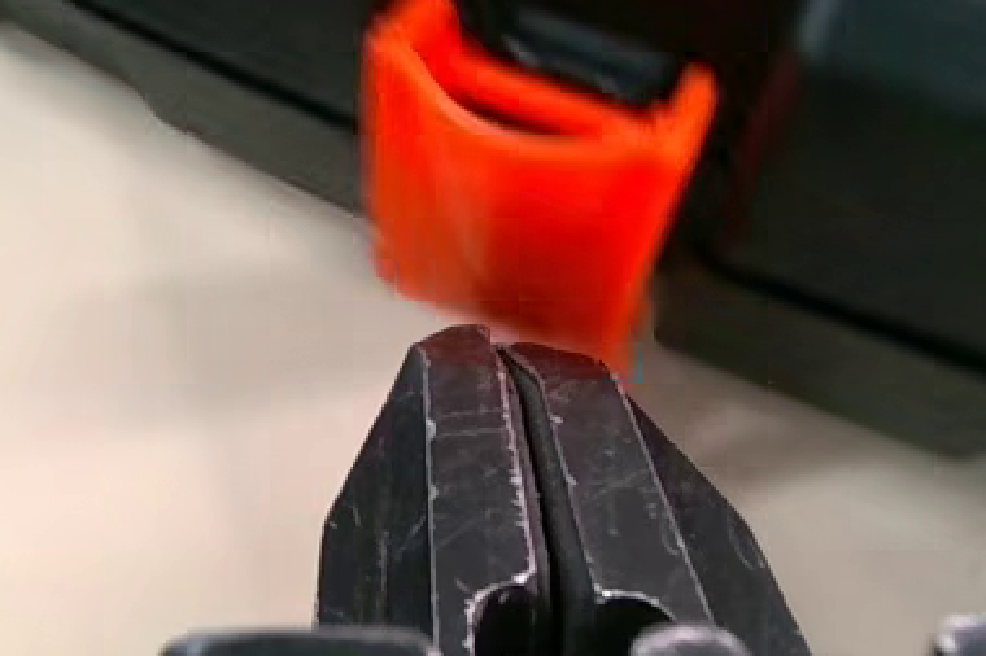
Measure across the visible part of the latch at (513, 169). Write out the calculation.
Actual size ≈ 3.1 cm
Edges: (363, 118), (673, 223)
Apparent size = √((673 − 363)² + (223 − 118)²) = 327 px
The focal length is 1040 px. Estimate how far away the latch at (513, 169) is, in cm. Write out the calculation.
Depth = focal length × actual size / apparent size = 1040 × 3.1 / 327 = 9.9 cm
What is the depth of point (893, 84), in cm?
8.3
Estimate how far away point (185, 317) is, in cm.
13.7
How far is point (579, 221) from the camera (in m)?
0.093
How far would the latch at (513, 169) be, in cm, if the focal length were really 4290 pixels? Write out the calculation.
Depth = focal length × actual size / apparent size = 4290 × 3.1 / 327 = 40.7 cm
